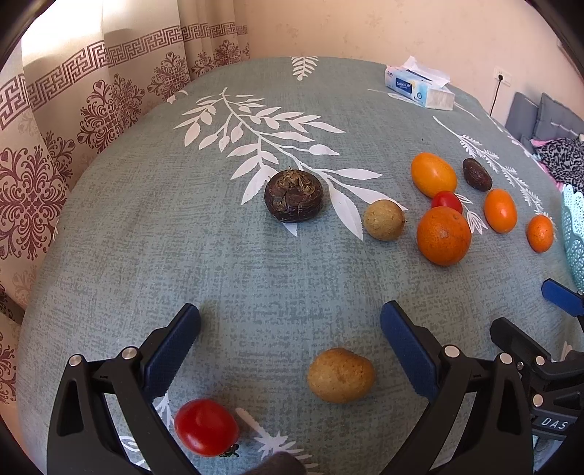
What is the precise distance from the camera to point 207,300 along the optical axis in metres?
0.12

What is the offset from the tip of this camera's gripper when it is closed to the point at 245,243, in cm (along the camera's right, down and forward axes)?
(-2.8, -3.3, 1.1)

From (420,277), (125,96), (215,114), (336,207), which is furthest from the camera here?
(125,96)

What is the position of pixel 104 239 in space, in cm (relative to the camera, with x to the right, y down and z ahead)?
(-14.7, -0.1, 13.4)

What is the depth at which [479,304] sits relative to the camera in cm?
10.6

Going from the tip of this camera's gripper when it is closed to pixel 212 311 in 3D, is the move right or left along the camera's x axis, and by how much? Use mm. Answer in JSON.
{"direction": "left", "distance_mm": 42}

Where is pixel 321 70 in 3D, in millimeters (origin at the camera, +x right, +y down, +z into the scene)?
(69, -371, 382)

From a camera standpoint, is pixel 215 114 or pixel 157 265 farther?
pixel 215 114

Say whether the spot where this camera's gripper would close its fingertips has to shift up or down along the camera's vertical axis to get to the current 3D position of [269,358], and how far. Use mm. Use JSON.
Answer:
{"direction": "down", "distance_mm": 23}

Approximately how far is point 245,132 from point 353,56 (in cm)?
106.2

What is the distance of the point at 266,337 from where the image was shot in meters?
0.11

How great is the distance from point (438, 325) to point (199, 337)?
133 millimetres

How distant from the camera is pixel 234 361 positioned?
98 millimetres

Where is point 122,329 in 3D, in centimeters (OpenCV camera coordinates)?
(-10.2, 5.3, 10.1)

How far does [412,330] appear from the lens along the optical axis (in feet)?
0.26

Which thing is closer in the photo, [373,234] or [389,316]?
[389,316]

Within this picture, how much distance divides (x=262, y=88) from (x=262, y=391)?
1.344 ft

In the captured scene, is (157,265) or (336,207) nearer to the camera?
(157,265)

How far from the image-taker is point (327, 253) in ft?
0.44

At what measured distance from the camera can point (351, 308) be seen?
11.3 centimetres

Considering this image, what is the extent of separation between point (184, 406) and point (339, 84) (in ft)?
1.55

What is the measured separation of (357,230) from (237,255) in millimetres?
80

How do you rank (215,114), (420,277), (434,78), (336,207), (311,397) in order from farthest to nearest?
1. (434,78)
2. (215,114)
3. (336,207)
4. (420,277)
5. (311,397)

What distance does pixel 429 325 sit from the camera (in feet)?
0.34

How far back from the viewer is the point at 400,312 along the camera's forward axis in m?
0.09

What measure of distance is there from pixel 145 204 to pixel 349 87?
377 millimetres

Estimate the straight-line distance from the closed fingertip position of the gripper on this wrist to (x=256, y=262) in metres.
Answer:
0.03
